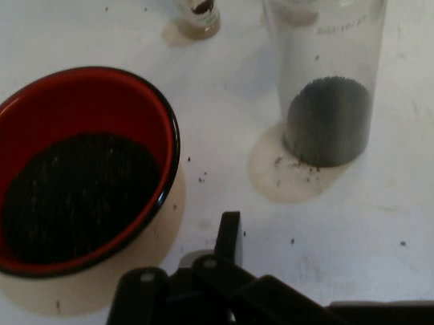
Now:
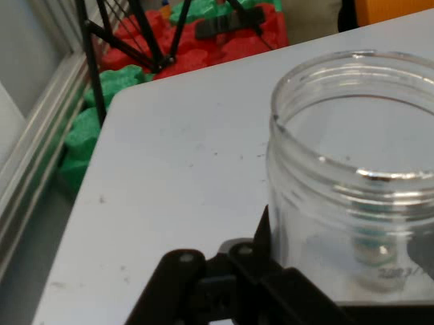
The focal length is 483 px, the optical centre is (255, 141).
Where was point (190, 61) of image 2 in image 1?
out of view
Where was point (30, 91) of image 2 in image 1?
out of view
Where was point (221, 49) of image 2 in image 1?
out of view
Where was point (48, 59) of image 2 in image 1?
out of view
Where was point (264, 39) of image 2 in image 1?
out of view
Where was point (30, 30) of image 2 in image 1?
out of view
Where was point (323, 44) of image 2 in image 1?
out of view
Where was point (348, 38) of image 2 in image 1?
out of view
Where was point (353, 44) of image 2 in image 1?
out of view
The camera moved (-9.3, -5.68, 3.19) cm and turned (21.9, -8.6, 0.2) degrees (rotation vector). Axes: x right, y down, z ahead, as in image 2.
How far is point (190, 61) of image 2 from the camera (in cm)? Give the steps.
In image 1: out of view, so can't triangulate
Estimated depth ~ 99.2 cm
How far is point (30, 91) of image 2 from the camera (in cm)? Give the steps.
In image 1: out of view, so can't triangulate
Estimated depth ~ 94.3 cm
